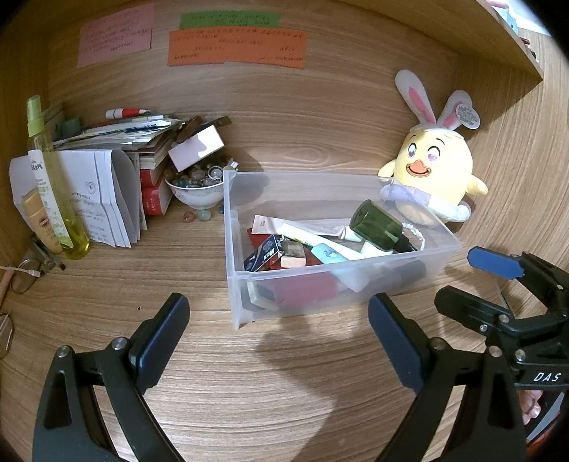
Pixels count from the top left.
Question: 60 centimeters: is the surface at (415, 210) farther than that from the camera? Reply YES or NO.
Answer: NO.

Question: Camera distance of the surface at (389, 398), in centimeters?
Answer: 14.7

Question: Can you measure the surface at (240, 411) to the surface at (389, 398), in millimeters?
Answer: 128

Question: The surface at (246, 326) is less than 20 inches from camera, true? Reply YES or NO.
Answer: YES.

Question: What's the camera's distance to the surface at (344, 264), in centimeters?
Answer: 17.0

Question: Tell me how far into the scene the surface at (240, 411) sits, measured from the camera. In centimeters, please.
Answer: 13.5

